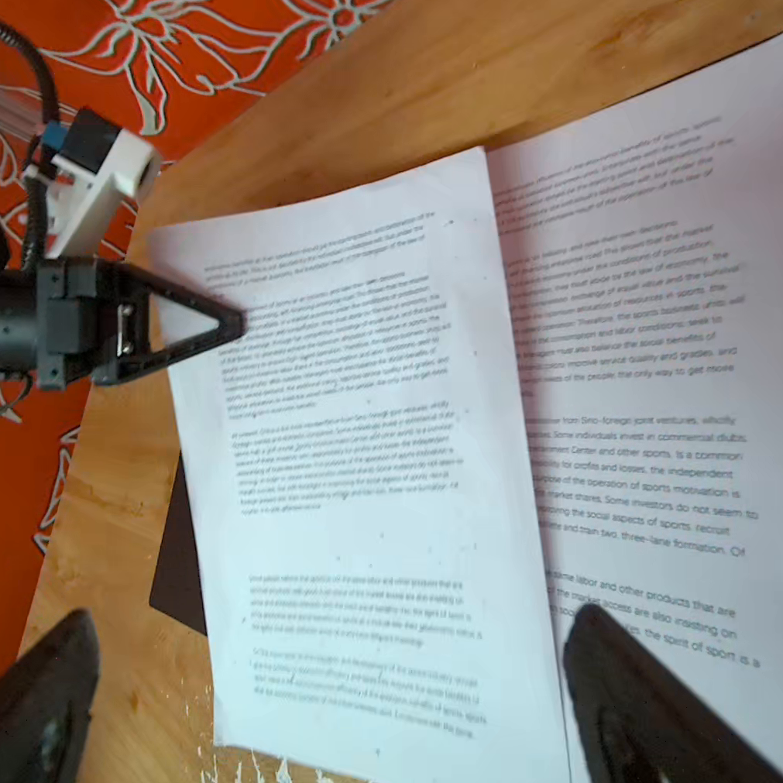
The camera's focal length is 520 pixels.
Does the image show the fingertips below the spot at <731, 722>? Nope.
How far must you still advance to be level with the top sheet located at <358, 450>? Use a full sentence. Along the gripper's pointing direction, the top sheet located at <358, 450> lies ahead of the fingertips by 18.0 centimetres.
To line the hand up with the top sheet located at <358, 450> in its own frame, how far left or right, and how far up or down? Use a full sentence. In the gripper frame, pointing the fingers straight at the top sheet located at <358, 450> calls for a shift of 1.6 centimetres to the right and 10.4 centimetres down.
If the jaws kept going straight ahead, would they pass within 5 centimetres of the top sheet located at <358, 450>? nope
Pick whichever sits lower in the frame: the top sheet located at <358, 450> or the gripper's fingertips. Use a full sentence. In the frame, the gripper's fingertips appear lower than the top sheet located at <358, 450>.
